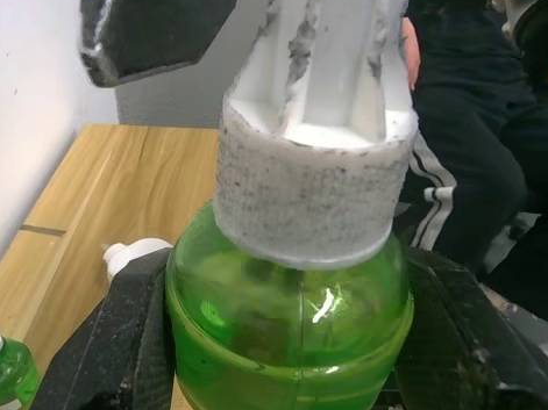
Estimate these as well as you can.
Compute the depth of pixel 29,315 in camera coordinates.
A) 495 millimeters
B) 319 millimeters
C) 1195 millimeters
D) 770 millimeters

B) 319 millimeters

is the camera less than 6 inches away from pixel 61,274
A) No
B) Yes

A) No

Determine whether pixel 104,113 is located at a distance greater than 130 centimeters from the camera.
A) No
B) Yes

A) No

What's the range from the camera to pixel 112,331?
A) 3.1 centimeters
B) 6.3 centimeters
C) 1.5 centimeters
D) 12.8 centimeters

B) 6.3 centimeters

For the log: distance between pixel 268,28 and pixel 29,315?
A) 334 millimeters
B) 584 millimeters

A) 334 millimeters

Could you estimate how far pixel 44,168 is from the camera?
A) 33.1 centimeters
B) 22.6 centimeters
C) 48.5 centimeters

C) 48.5 centimeters

